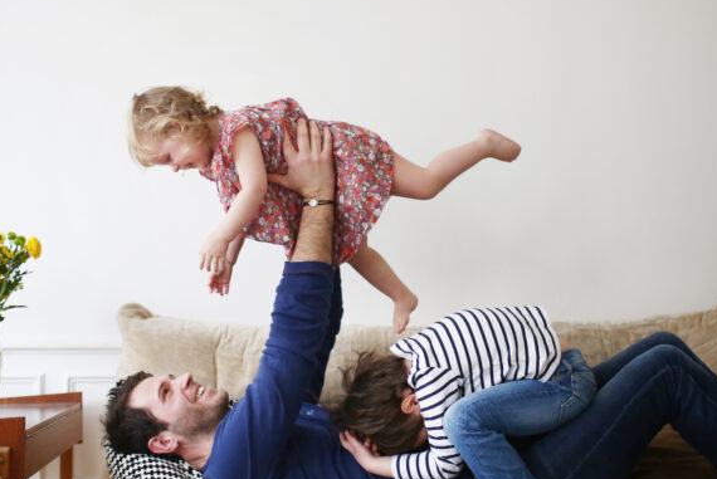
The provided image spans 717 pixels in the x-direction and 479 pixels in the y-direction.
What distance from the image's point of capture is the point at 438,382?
1.48 m

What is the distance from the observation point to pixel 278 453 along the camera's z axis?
1445 millimetres

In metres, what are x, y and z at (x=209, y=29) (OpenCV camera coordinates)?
(-0.52, -0.73, 2.47)

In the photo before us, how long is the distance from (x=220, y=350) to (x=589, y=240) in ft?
4.36

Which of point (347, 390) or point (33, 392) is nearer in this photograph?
point (347, 390)

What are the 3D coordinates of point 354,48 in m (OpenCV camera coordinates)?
(-0.02, -0.67, 2.51)

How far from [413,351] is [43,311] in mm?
1453

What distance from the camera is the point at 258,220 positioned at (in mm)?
1710

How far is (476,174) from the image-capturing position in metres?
2.51

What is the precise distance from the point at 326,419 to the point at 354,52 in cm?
134

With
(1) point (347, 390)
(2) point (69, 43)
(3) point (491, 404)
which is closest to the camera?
(3) point (491, 404)

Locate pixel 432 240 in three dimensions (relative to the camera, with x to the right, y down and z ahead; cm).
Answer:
(25, 0, 248)

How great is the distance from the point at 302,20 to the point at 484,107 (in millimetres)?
712

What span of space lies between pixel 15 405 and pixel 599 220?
77.9 inches

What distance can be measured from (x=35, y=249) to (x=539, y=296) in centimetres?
161

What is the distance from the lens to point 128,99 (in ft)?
7.97

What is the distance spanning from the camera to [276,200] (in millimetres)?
1707

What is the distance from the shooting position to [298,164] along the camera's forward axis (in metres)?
1.63

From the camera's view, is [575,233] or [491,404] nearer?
[491,404]

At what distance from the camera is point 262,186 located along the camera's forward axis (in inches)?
62.1

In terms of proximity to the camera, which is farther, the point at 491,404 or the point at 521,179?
the point at 521,179

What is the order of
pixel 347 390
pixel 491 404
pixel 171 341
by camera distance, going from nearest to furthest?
pixel 491 404 → pixel 347 390 → pixel 171 341

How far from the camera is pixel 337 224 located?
1686mm
